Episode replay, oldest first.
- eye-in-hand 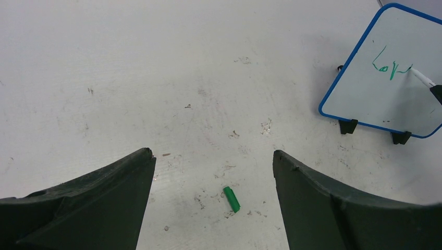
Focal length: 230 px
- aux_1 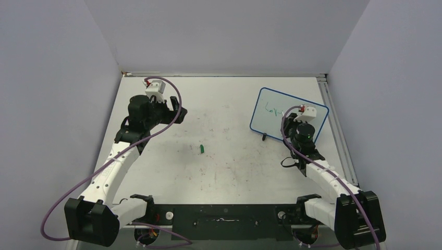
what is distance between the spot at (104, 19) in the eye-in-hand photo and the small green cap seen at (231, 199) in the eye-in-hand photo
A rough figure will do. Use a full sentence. The real-world distance between the spot at (104, 19) in the eye-in-hand photo and the small green cap seen at (231, 199) in the eye-in-hand photo is approximately 38 cm.
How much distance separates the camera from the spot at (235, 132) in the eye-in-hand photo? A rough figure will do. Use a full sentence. The z-distance from the camera to the spot at (235, 132) in the eye-in-hand photo is 41 cm.
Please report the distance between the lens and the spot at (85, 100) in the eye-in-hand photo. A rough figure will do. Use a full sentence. The spot at (85, 100) in the eye-in-hand photo has a depth from the camera of 35 cm.
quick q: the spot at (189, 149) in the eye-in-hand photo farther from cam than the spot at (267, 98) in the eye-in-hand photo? no
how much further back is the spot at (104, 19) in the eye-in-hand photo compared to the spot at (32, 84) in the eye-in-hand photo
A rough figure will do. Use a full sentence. The range offset of the spot at (104, 19) in the eye-in-hand photo beyond the spot at (32, 84) in the eye-in-hand photo is 6 cm.
